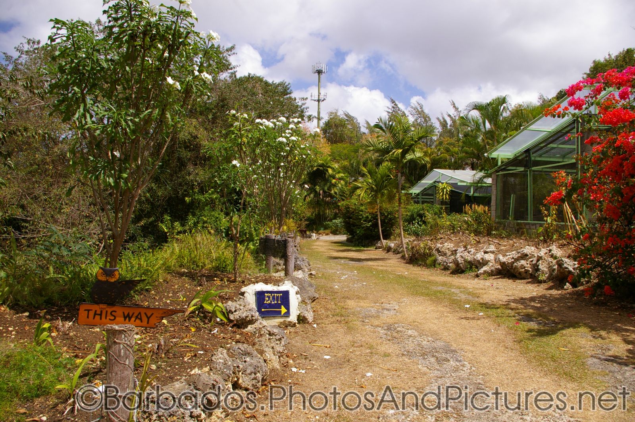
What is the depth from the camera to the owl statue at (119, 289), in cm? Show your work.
Opposite edges: (96, 281), (144, 280)
Actual size parallel to the image plane: about 35.5 cm
Apparent size = sqrt((144 - 96)^2 + (281 - 280)^2) = 48 px
Focal length: about 430 px
Depth = focal length * actual size / apparent size = 430 * 35.5 / 48 = 318.0 cm
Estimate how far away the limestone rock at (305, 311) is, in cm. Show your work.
Opposite edges: (304, 302), (304, 323)
Actual size parallel to the image plane: about 29.7 cm
Apparent size = 323 - 302 = 21 px
Depth = focal length * actual size / apparent size = 430 * 29.7 / 21 = 608.1 cm
